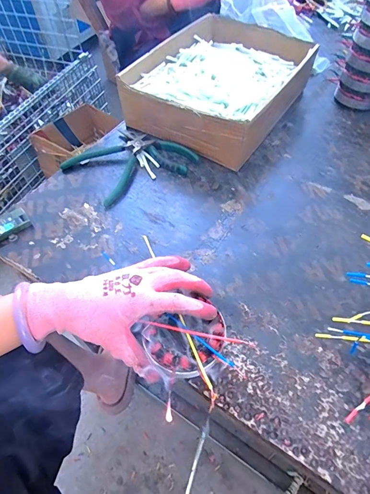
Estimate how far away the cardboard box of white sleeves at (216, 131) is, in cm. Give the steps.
Edge pixels: (123, 70), (270, 131)
True size: about 29.3 cm
Apparent size = sqrt((270 - 123)^2 + (131 - 70)^2) = 159 px
Focal length: about 320 px
Depth = focal length * true size / apparent size = 320 * 29.3 / 159 = 59.0 cm
